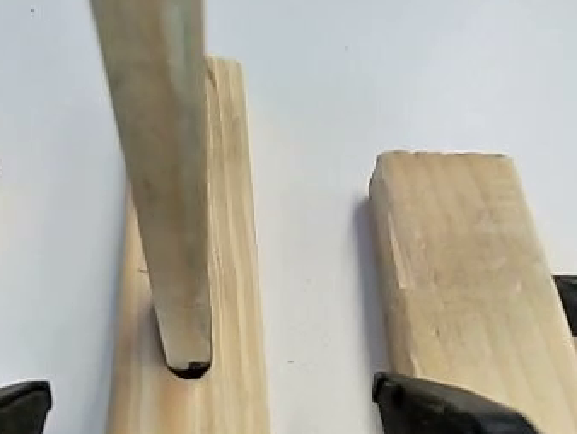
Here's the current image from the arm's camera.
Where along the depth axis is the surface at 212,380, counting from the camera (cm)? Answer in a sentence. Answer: Along the camera's viewing axis, the surface at 212,380 is 10.9 cm out.
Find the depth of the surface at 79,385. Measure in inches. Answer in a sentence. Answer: The range from the camera to the surface at 79,385 is 4.8 in.
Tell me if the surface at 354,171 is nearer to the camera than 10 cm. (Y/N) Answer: N
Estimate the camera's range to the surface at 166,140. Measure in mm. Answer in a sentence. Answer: The surface at 166,140 is at a depth of 65 mm.
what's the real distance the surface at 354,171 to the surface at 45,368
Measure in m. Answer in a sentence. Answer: The distance of the surface at 354,171 from the surface at 45,368 is about 0.113 m.
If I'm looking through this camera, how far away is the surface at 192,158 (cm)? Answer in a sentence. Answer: The estimated depth of the surface at 192,158 from the camera is 6.8 cm.
